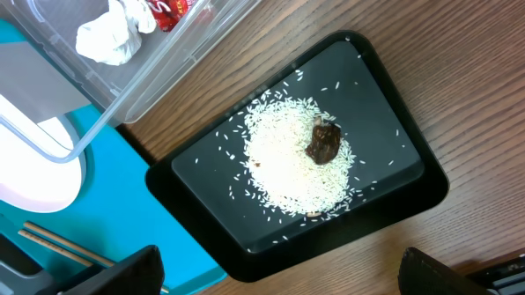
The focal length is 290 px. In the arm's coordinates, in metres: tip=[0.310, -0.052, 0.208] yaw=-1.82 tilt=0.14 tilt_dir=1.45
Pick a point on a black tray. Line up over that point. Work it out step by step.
Black tray: pixel (224, 221)
Where the gripper would land: (311, 100)
Gap right in the image ≈ -0.105 m
Gap up in the image ≈ -0.165 m
Image right, in the arm's axes = (cos(yaw), sin(yaw)) = (cos(-1.82), sin(-1.82)) = (-0.247, -0.969)
Image up, in the arm's axes = (-sin(yaw), cos(yaw)) = (0.969, -0.247)
Move = gap right × image right + gap up × image up = -0.105 × (-0.247, -0.969) + (-0.165) × (0.969, -0.247) = (-0.134, 0.142) m
New position = tip + move = (0.310, -0.052) + (-0.134, 0.142) = (0.176, 0.090) m
Length of the move = √((-0.134)² + 0.142²) = 0.195 m
Lined up before the move (within 0.02 m)? 0.195 ≥ 0.02, so no
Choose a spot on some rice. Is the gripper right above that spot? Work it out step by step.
Rice: pixel (300, 186)
Where the gripper would land: (311, 100)
Gap right in the image ≈ -0.007 m
Gap up in the image ≈ -0.100 m
Image right, in the arm's axes = (cos(yaw), sin(yaw)) = (cos(-1.82), sin(-1.82)) = (-0.247, -0.969)
Image up, in the arm's axes = (-sin(yaw), cos(yaw)) = (0.969, -0.247)
Move = gap right × image right + gap up × image up = -0.007 × (-0.247, -0.969) + (-0.100) × (0.969, -0.247) = (-0.095, 0.031) m
New position = tip + move = (0.310, -0.052) + (-0.095, 0.031) = (0.215, -0.021) m
Length of the move = √((-0.095)² + 0.031²) = 0.100 m
Lined up (within 0.02 m)? 0.100 ≥ 0.02, so no
